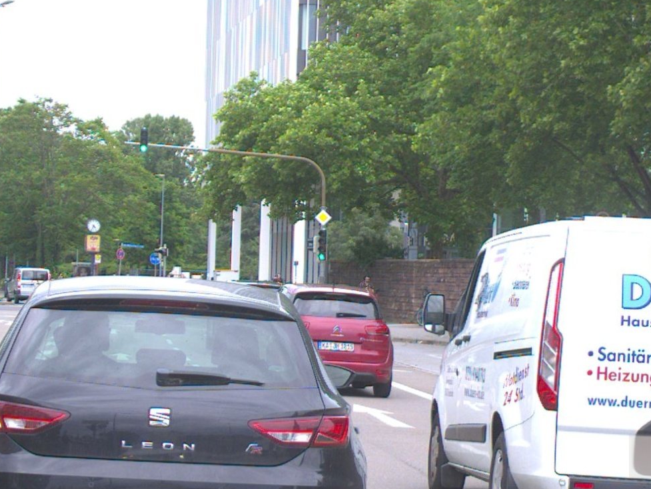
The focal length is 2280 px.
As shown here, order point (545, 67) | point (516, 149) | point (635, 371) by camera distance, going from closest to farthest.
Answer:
1. point (635, 371)
2. point (545, 67)
3. point (516, 149)

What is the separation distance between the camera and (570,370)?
13.0m

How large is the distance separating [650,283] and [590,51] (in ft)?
125

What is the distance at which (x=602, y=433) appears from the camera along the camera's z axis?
12.9 m

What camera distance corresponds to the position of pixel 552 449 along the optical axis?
13110 millimetres

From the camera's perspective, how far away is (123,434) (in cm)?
836

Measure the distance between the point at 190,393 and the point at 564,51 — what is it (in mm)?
42657

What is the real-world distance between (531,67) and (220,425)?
158 feet

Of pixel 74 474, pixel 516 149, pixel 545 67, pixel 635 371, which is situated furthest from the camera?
pixel 516 149

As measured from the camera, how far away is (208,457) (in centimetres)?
833

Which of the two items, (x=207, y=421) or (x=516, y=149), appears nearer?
(x=207, y=421)

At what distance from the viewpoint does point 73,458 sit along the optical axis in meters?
8.38

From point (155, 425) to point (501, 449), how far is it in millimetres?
6666

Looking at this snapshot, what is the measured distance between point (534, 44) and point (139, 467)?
42.9 metres

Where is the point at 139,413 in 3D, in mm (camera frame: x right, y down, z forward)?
(-681, 616, 8363)

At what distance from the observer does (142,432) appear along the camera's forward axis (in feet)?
27.1

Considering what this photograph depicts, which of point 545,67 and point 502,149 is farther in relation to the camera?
point 502,149

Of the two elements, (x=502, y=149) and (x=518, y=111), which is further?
(x=502, y=149)

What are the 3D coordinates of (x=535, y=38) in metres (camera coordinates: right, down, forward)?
(4.61, -4.49, 50.30)

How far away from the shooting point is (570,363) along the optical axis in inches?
512

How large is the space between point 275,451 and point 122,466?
57 cm

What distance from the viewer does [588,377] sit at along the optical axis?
12838 mm

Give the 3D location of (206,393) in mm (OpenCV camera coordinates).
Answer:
(-438, 541, 8360)
